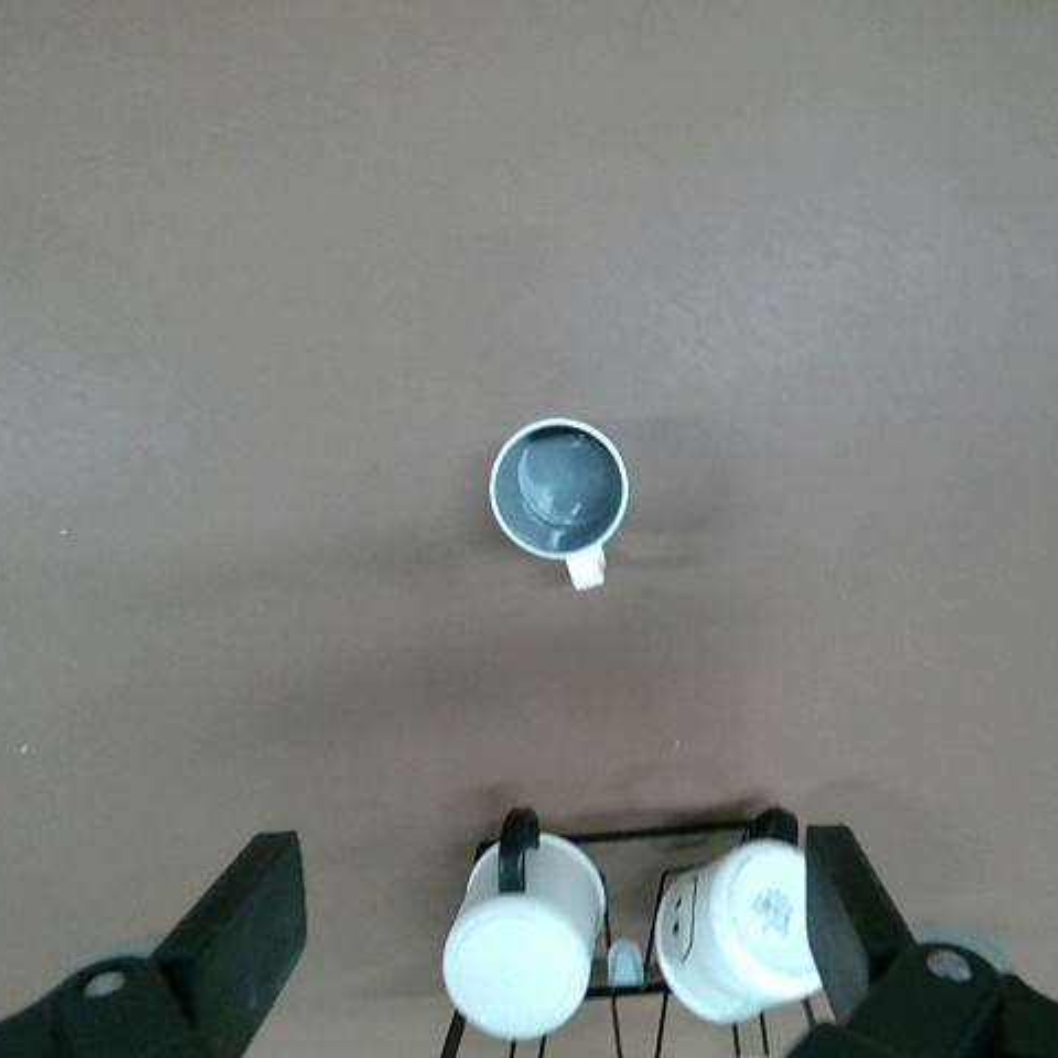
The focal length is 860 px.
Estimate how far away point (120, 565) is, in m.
0.615
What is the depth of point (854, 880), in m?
0.126
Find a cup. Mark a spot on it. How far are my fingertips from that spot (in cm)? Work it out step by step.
Where the fingertips would meet: at (555, 843), depth: about 16.4 cm
Cup: at (521, 946), depth: about 48.3 cm
Ahead = object depth - fingertip depth = 48.3 - 16.4 = 31.9 cm
Right of the fingertips: about -4.1 cm
Down from the fingertips: about 17.6 cm
Total distance = sqrt(ahead^2 + right^2 + down^2) = sqrt(31.9^2 + (-4.1)^2 + 17.6^2) = 36.7 cm
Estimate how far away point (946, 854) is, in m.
0.630
